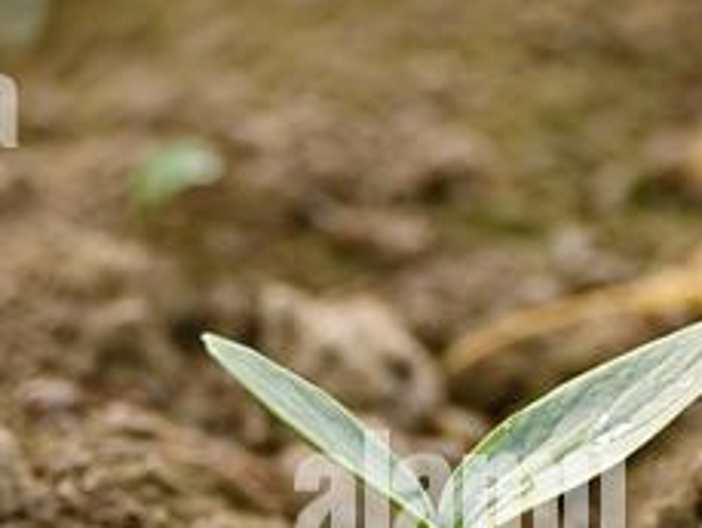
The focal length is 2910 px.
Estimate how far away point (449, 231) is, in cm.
44.4
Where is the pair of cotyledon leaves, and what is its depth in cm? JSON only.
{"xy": [519, 443], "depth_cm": 32.6}
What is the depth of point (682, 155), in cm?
46.0
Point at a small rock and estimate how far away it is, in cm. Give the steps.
Pixel: (354, 354)
Endpoints: (262, 299), (439, 400)
Size in the image = sqrt((439 - 262)**2 + (400 - 299)**2) = 204 px
True size ~ 2.9 cm
Depth = focal length * true size / size in the image = 2910 * 2.9 / 204 = 41.4 cm
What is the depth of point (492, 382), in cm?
41.8
